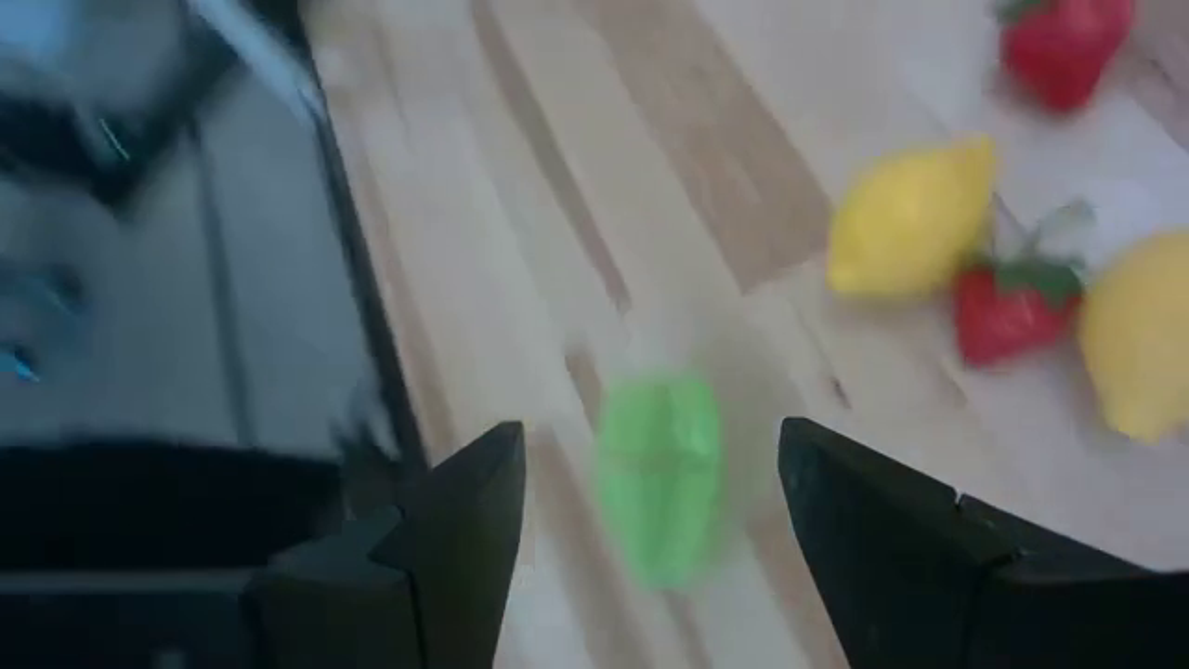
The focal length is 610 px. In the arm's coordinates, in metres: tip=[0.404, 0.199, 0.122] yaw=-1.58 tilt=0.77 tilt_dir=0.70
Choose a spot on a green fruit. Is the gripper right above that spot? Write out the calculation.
Green fruit: at (660, 472)
Spot straight below the gripper: (822, 451)
Error right in the image ≈ -0.047 m
Error up in the image ≈ -0.007 m
Image right, in the arm's axes = (cos(yaw), sin(yaw)) = (cos(-1.58), sin(-1.58)) = (-0.009, -1.000)
Image up, in the arm's axes = (-sin(yaw), cos(yaw)) = (1.000, -0.009)
Move = error right · image right + error up · image up = -0.047 · (-0.009, -1.000) + (-0.007) · (1.000, -0.009) = (-0.007, 0.047) m
Goal = tip + move = (0.404, 0.199) + (-0.007, 0.047) = (0.397, 0.246) m
Distance to move = √((-0.007)² + 0.047²) = 0.048 m
Lined up (within 0.02 m)? 0.048 ≥ 0.02, so no
